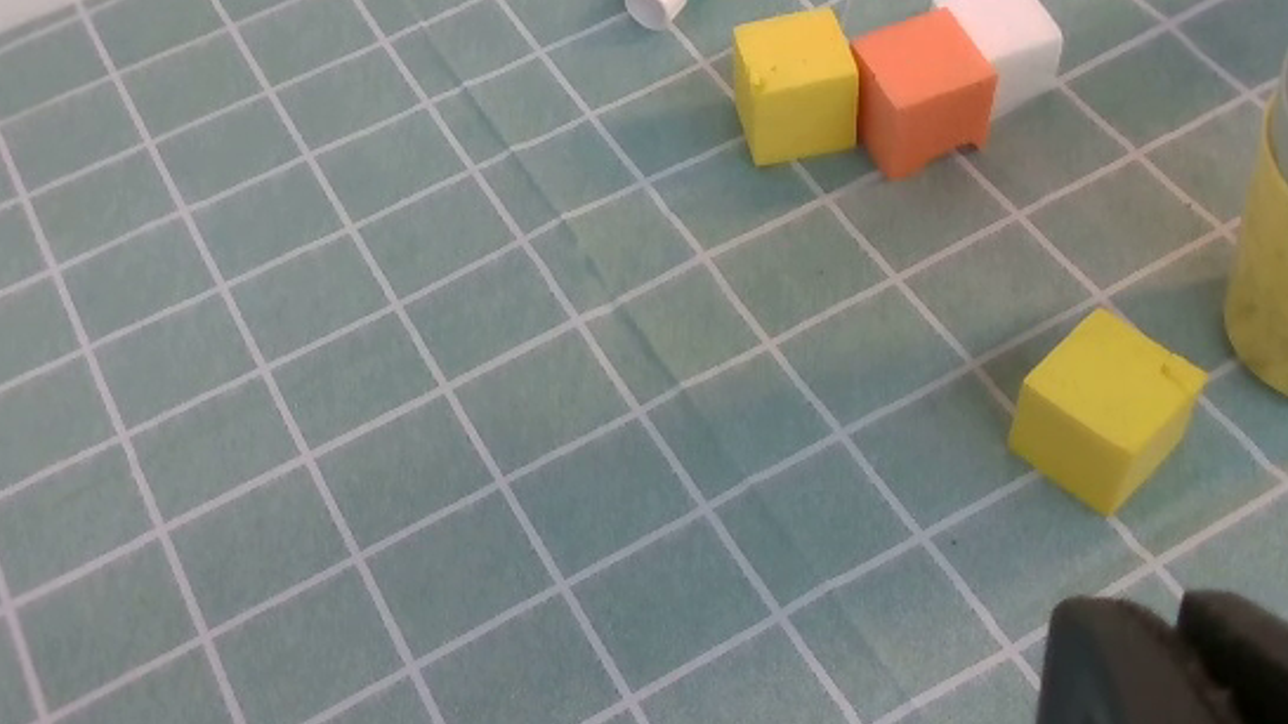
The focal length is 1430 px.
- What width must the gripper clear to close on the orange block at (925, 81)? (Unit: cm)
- 4.3 centimeters wide.
